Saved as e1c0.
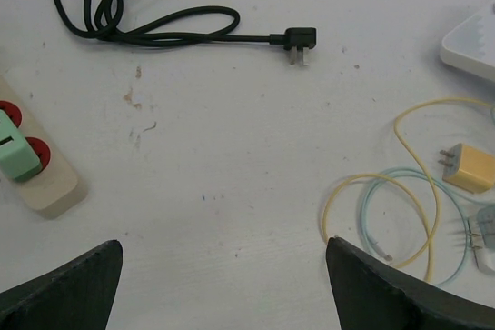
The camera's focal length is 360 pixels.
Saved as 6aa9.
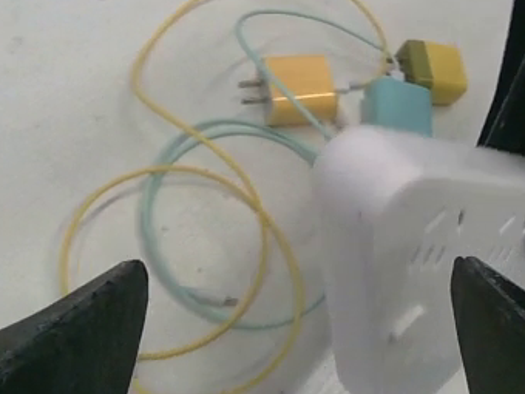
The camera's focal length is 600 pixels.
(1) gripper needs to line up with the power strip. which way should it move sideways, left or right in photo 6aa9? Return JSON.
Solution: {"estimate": "right"}
